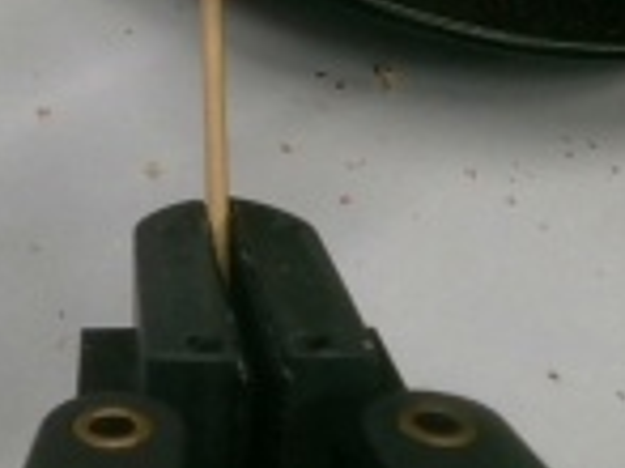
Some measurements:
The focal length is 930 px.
Q1. How much distance separates the camera from the spot at pixel column 129, row 27 (inches)? Digits only.
A1. 7.3

Q2. distance from the spot at pixel column 214, row 278 to the spot at pixel column 423, row 206 (inches)? Digits only.
A2. 3.8

Q3. If you stretched a string from the spot at pixel column 129, row 27 straight to the spot at pixel column 244, row 372, how long would it be (inches)? Digits only.
A3. 4.9

Q4. how far apart the spot at pixel column 440, row 274 and the spot at pixel column 520, row 402
(in inches) Digits only.
A4. 1.0

Q5. From where this photo was taken, how far away is the spot at pixel column 214, row 278 (inches)? Digits only.
A5. 3.6

Q6. farther from camera: the spot at pixel column 363, row 453 or the spot at pixel column 440, row 274?
A6. spot at pixel column 440, row 274

Q7. Please report the distance between the lens and the spot at pixel column 423, row 206. (in inches) Digits only.
A7. 7.2

